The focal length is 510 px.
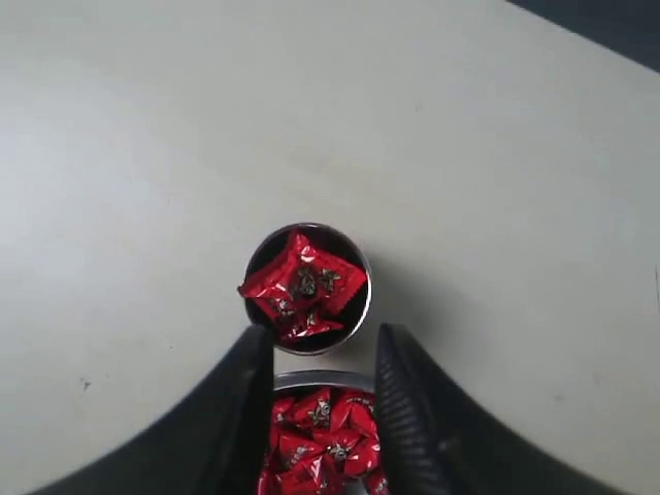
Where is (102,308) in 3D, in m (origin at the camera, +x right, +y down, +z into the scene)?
(-0.147, 0.054, 0.333)

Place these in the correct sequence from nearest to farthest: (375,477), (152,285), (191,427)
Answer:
1. (191,427)
2. (375,477)
3. (152,285)

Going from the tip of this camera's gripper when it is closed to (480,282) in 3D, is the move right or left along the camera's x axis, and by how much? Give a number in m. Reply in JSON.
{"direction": "right", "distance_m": 0.098}

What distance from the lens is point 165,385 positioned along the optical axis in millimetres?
322

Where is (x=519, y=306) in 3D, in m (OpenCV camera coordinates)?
(0.121, 0.052, 0.324)

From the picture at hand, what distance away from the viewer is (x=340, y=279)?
25.3 cm

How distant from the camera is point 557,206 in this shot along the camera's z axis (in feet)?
1.098

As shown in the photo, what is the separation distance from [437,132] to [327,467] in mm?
221

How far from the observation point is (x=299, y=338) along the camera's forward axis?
0.845 feet

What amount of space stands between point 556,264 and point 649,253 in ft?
0.194

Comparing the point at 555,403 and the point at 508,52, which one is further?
the point at 508,52

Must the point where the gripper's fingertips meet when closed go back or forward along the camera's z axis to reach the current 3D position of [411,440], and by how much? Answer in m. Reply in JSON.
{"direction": "back", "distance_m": 0.036}

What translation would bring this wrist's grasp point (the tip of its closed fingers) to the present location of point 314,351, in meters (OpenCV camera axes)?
(-0.007, 0.030, 0.130)

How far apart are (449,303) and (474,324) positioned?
0.020 meters

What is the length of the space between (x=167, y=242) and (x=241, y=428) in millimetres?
277

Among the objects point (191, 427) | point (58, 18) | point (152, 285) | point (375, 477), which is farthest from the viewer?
point (58, 18)

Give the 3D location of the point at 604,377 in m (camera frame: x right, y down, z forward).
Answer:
(0.170, 0.094, 0.315)

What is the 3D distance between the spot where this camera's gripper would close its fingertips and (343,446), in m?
0.191

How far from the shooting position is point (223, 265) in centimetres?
33.5

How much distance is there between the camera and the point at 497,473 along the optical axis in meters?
0.063

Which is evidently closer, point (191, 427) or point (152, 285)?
point (191, 427)

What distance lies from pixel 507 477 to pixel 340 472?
24.9cm

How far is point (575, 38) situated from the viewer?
1.166 ft

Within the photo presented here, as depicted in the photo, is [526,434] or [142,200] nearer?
[526,434]

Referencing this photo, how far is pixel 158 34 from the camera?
36.7cm

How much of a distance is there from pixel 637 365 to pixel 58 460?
362 mm

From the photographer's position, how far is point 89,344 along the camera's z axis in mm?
329
